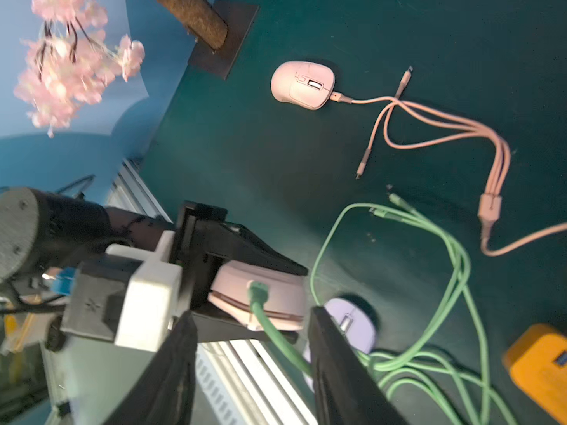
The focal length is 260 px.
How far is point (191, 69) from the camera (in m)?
0.597
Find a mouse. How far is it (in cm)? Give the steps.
Location: (301, 80)
Opposite edges: (272, 75), (331, 91)
Apparent size = √((331 − 272)² + (91 − 75)²) = 61 px
True size ≈ 9.4 cm
Distance from the camera = focal length × true size / apparent size = 260 × 9.4 / 61 = 40.1 cm
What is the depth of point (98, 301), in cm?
12.4
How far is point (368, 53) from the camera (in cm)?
36.0
